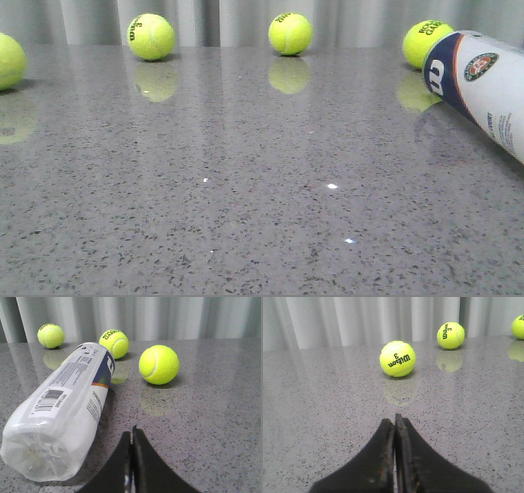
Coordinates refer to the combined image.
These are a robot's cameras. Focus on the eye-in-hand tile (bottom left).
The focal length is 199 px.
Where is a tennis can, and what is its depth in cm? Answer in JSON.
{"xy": [67, 415], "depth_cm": 16.6}
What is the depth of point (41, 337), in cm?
54.0
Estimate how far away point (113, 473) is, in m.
0.07
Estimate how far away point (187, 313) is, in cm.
60.7
